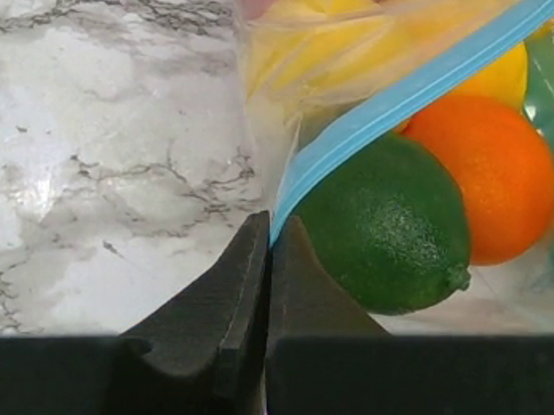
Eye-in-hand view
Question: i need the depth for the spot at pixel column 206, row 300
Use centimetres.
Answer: 9.4

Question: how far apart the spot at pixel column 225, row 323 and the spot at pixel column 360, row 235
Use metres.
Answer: 0.123

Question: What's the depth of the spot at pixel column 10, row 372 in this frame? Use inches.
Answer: 1.3

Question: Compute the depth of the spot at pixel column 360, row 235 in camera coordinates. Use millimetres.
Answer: 204

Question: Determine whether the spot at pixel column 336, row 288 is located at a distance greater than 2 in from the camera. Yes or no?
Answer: yes

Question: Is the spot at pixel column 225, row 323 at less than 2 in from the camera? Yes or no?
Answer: no

